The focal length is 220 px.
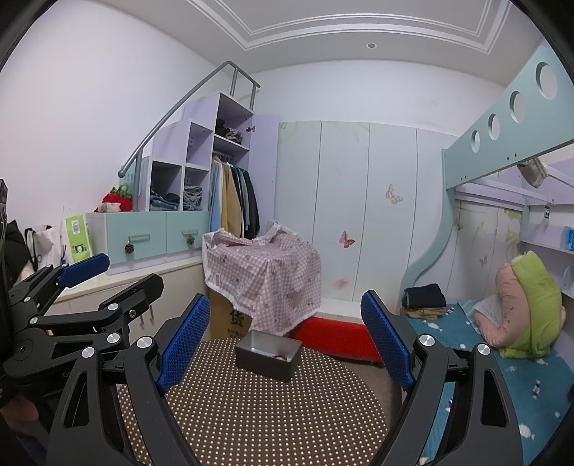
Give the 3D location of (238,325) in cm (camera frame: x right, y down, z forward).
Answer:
(-27.8, 54.2, 129.3)

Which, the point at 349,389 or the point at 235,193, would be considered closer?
the point at 349,389

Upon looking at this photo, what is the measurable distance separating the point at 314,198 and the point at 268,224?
446 millimetres

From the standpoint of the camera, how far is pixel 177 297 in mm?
1125

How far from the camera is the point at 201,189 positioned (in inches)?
57.32

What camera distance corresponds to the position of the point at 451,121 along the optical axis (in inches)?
50.74

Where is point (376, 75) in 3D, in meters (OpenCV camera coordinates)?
(0.867, -1.505, 1.494)

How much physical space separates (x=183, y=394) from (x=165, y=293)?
2.620ft

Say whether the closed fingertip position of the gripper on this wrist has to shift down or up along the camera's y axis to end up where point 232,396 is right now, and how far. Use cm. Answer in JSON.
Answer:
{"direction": "down", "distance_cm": 30.6}

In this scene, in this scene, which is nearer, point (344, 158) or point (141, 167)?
point (141, 167)

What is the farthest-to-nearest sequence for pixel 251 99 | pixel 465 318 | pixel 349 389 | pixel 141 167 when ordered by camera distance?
pixel 251 99
pixel 465 318
pixel 141 167
pixel 349 389

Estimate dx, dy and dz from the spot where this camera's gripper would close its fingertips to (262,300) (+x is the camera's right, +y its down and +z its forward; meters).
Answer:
(-0.108, 0.279, 0.978)

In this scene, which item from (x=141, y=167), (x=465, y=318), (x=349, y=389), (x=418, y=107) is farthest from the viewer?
(x=418, y=107)

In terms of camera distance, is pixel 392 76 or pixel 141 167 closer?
pixel 141 167

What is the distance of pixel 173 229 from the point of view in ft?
3.889

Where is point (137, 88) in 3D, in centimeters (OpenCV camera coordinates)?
(-102.4, -106.0, 103.0)

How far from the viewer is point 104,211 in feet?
2.733

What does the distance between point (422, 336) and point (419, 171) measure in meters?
1.810

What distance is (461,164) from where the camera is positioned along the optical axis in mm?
1009

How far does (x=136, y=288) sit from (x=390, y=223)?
5.769 feet

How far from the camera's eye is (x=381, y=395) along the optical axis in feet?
3.503

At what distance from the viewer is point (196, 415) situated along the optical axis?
0.307 metres

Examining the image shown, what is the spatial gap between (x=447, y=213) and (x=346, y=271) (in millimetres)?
974

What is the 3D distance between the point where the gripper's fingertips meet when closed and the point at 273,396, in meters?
0.407

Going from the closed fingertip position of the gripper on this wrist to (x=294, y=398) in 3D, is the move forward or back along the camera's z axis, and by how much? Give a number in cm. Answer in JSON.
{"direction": "forward", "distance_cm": 26.2}

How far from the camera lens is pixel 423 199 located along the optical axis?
146.6 cm

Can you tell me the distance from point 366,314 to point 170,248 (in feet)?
4.217
